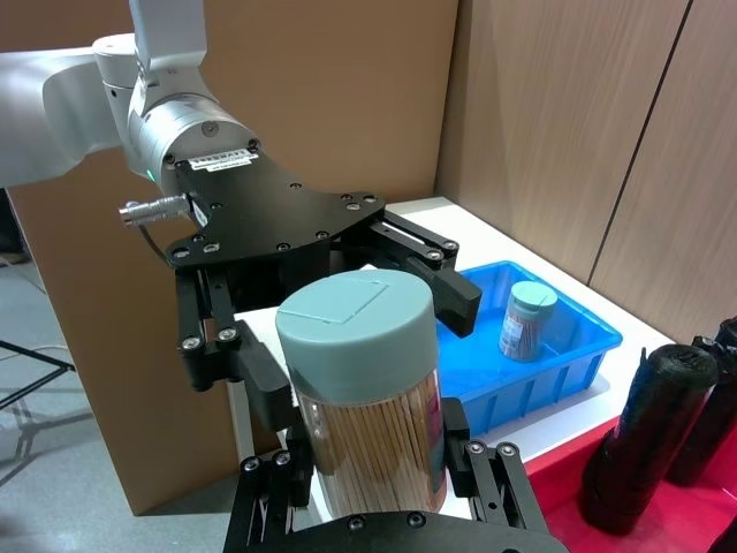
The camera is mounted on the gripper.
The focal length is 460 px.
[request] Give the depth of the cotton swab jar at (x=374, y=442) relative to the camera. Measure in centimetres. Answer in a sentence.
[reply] From the lens, the cotton swab jar at (x=374, y=442) is about 12.7 cm away.
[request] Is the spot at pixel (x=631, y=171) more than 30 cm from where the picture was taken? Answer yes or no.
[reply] Yes
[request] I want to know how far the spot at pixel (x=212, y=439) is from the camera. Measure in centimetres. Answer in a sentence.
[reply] From the viewpoint of this photo, the spot at pixel (x=212, y=439) is 97.0 cm away.
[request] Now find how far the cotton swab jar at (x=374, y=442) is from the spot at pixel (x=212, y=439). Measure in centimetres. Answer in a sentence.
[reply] Taking depth into account, the spot at pixel (x=212, y=439) and the cotton swab jar at (x=374, y=442) are 95.6 cm apart.
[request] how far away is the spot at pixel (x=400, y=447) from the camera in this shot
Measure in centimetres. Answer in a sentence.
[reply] The spot at pixel (x=400, y=447) appears at a camera distance of 12.9 cm.
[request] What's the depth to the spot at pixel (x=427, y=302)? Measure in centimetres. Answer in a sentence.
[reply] Relative to the camera, the spot at pixel (x=427, y=302) sits at a depth of 13.1 cm.
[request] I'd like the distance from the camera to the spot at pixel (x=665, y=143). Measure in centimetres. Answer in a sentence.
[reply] From the lens, the spot at pixel (x=665, y=143) is about 53.7 cm away.
